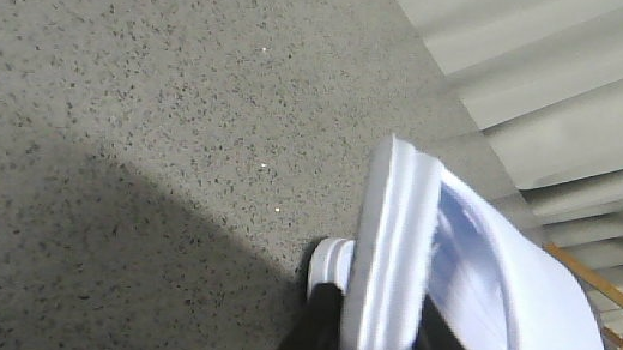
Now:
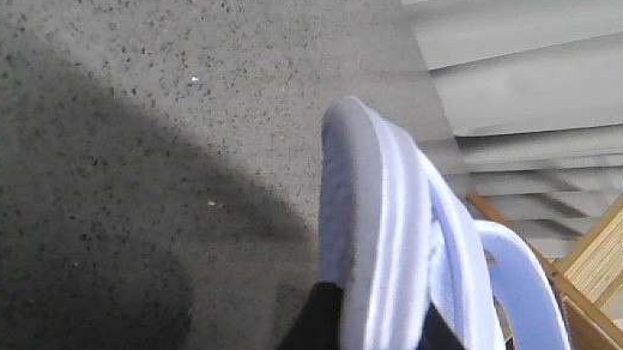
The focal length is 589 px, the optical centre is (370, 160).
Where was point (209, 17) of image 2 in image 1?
[269, 113]
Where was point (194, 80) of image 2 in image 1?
[263, 166]
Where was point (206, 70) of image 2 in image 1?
[272, 156]
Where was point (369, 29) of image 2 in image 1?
[414, 101]
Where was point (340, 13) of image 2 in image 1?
[385, 92]
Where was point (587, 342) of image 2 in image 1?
out of view
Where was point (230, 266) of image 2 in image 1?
hidden
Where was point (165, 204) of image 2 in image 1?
[250, 271]
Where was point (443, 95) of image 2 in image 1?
[500, 152]
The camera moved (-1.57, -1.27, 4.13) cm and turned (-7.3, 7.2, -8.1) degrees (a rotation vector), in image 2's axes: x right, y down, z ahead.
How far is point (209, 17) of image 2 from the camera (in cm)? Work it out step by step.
In image 1: (269, 113)
Lens distortion: small
Without the rotation = (269, 113) rotated by (7.3, -7.2, 8.1) degrees = (202, 14)
Shift in x = 202 − 209 = -7 px, too small to triangulate
Depth ≈ 30.5 cm
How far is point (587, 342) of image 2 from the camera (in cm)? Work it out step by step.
In image 1: out of view, so can't triangulate
Depth ≈ 97.3 cm
